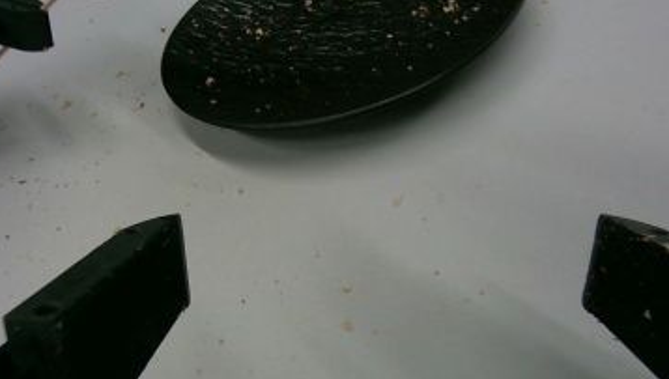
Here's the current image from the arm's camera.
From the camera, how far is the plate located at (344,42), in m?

0.220 meters

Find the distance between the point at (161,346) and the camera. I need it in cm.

14.9 centimeters

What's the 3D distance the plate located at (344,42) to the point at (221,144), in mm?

86 millimeters

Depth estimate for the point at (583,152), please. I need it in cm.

14.8 centimeters

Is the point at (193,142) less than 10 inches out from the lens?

Yes

